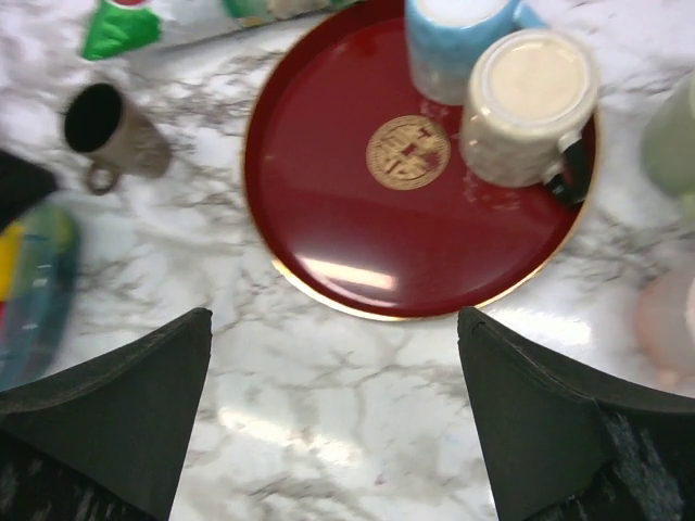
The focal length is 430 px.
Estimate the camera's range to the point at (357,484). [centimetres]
Estimated at 34.1 centimetres.

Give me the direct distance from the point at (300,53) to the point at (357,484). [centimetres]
It comes to 38.9 centimetres.

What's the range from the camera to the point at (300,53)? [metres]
0.407 metres.

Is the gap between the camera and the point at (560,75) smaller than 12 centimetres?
no

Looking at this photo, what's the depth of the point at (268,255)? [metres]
Its depth is about 0.395 metres.

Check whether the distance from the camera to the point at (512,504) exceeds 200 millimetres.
no

